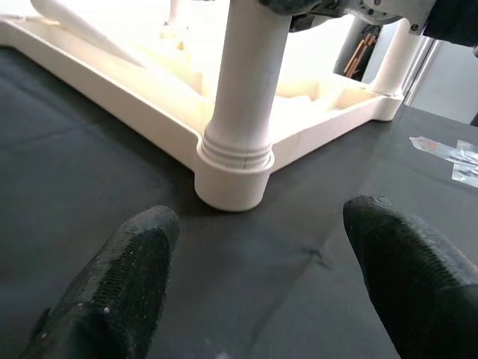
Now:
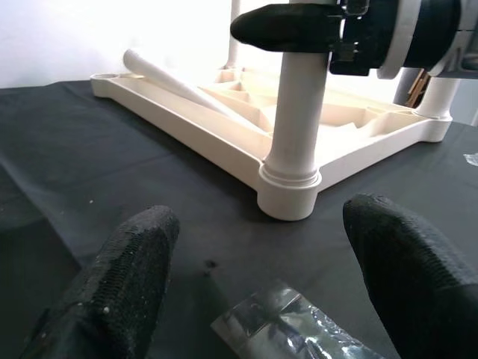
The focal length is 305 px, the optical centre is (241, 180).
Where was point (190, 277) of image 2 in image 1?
hidden
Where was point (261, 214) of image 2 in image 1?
[198, 203]
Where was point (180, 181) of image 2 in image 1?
[97, 158]
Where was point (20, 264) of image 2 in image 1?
out of view
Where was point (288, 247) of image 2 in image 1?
[232, 247]
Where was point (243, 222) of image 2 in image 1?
[176, 214]
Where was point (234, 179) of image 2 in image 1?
[169, 157]
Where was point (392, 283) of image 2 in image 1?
on the gripper
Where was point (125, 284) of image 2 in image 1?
on the gripper
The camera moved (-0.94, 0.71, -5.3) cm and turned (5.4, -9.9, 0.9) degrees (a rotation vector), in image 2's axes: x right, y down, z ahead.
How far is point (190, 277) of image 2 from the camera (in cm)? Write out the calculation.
In image 1: hidden, so can't triangulate
Depth by eye ≈ 20.7 cm
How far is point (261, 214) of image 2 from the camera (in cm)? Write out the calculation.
In image 1: (198, 203)
Lens distortion: small
Corrected for the turn = (198, 203) rotated by (-5.4, 9.9, -0.9) degrees = (251, 232)
Parallax in y = 232 - 214 = 18 px
Pixels from centre = 232 - 180 = 52 px
Depth = (focal length × move down - pixels from centre × move ahead) / parallax = (305 × 0.71 - 52 × (-5.3)) / 18 = (216.55 - (-275.6)) / 18 = 492.15 / 18 = 27.3 cm
